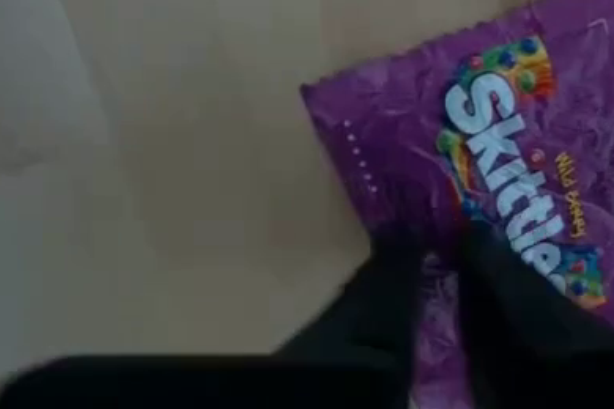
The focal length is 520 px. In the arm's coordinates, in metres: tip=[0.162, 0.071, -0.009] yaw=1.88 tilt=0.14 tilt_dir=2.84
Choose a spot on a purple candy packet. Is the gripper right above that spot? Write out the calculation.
Purple candy packet: pixel (528, 183)
Where the gripper would land: (419, 231)
Offset right in the image ≈ 0.022 m
Offset up in the image ≈ 0.013 m
Image right, in the arm's axes = (cos(yaw), sin(yaw)) = (cos(1.88), sin(1.88)) = (-0.304, 0.953)
Image up, in the arm's axes = (-sin(yaw), cos(yaw)) = (-0.953, -0.304)
Move = offset right × image right + offset up × image up = 0.022 × (-0.304, 0.953) + 0.013 × (-0.953, -0.304) = (-0.019, 0.017) m
Target = tip + move = (0.162, 0.071) + (-0.019, 0.017) = (0.143, 0.088) m
Length of the move = √((-0.019)² + 0.017²) = 0.025 m
Lined up (within 0.02 m)? 0.025 ≥ 0.02, so no
